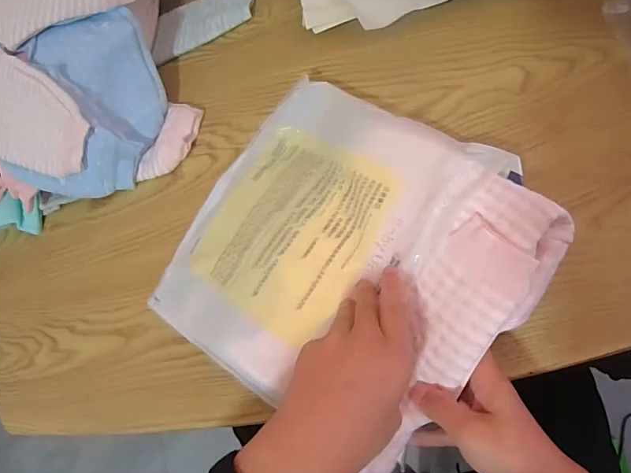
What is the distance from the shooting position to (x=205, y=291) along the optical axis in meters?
0.444

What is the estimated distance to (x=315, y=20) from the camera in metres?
0.508

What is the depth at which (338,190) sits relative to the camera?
0.436 metres

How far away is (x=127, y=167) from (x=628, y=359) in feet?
2.080

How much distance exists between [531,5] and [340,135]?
25.0cm

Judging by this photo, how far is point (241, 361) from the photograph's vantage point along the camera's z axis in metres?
0.415

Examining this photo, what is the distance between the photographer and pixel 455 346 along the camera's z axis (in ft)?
1.064

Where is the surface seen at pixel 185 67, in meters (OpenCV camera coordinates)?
(-0.179, -0.222, 0.602)

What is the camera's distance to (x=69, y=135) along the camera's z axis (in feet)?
1.636

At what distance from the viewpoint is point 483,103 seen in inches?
16.89

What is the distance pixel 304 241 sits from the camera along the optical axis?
1.392ft

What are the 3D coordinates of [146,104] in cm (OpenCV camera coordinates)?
(-20.7, -15.6, 54.3)

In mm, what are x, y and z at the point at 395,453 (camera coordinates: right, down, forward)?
(55, 162, 331)

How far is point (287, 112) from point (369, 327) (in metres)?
0.252

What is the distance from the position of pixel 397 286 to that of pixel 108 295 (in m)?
0.353

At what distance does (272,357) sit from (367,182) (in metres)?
0.172

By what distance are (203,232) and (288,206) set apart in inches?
3.62

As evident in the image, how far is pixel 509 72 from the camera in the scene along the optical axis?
42.7 cm
